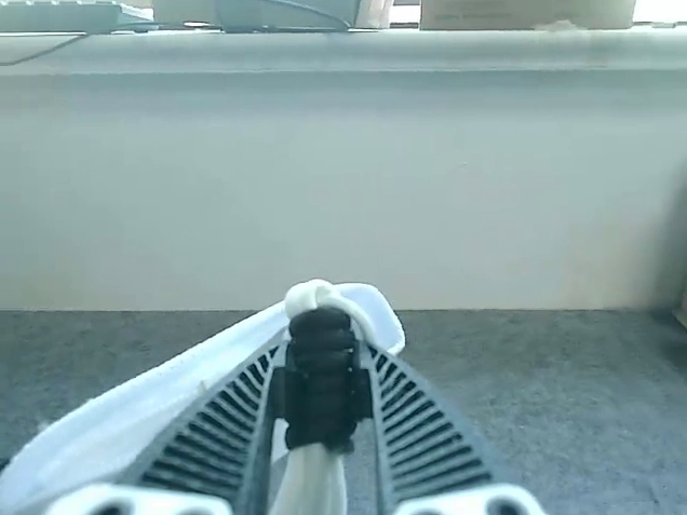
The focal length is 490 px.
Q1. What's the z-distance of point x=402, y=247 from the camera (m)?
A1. ~0.552 m

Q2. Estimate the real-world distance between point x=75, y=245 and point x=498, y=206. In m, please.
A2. ~0.471 m

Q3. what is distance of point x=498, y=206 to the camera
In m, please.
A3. ~0.532 m

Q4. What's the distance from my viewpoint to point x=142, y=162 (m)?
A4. ~0.516 m

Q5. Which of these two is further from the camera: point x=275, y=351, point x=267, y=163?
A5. point x=267, y=163

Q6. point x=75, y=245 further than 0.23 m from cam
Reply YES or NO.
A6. YES

